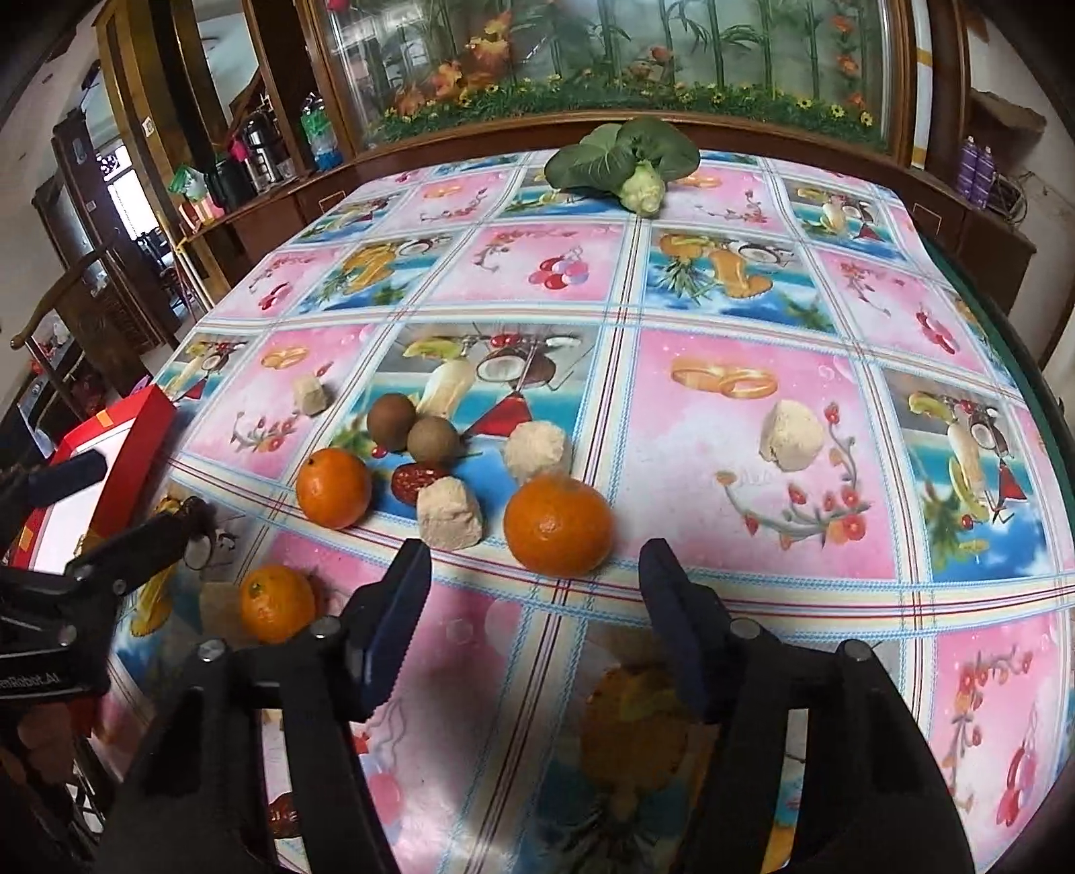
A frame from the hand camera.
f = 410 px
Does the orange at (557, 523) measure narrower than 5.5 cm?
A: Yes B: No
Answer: A
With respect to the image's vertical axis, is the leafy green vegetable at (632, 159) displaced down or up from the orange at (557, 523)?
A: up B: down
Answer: A
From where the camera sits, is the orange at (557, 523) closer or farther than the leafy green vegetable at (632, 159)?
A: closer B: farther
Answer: A
